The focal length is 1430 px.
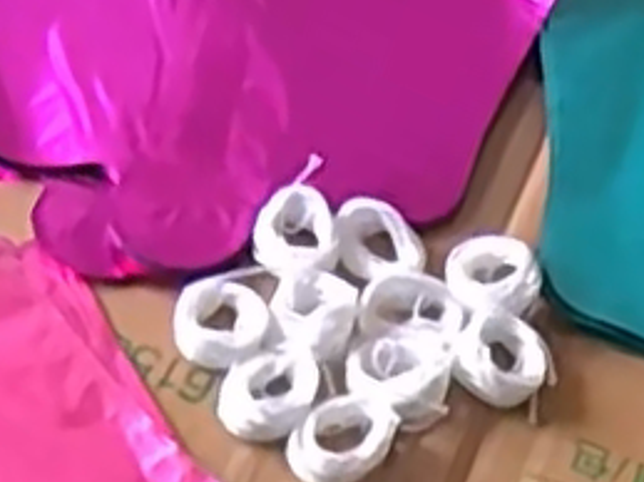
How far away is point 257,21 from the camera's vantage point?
506 millimetres

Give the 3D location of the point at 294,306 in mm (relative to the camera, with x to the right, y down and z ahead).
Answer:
(-8, 19, 411)

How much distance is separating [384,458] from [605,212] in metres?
0.113

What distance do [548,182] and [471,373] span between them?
0.286ft

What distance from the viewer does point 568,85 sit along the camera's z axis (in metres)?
0.484

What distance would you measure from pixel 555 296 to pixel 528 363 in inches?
0.96

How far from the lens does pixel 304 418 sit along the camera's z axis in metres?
0.386

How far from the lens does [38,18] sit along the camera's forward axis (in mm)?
498

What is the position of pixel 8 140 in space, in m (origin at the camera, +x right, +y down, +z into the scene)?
(-0.101, -0.032, 0.457)

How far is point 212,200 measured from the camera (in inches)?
17.47

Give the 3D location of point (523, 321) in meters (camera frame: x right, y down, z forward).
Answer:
(0.057, 0.023, 0.409)

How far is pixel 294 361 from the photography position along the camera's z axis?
0.399 meters

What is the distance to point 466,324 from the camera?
0.407m

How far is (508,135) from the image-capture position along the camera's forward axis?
18.64 inches

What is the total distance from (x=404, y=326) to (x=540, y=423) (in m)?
0.046

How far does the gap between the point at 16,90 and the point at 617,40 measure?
0.684ft

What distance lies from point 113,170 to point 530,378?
0.482ft

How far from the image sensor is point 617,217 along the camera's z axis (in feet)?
1.449
